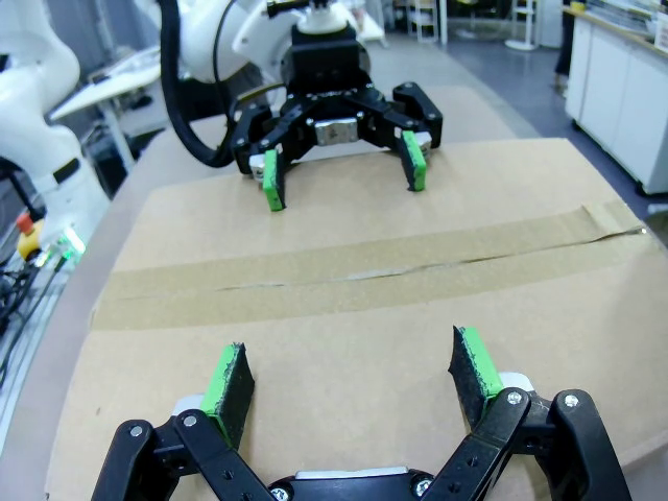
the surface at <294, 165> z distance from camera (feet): 0.9
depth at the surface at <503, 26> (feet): 12.9
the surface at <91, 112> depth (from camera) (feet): 10.5
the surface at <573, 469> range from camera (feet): 0.2
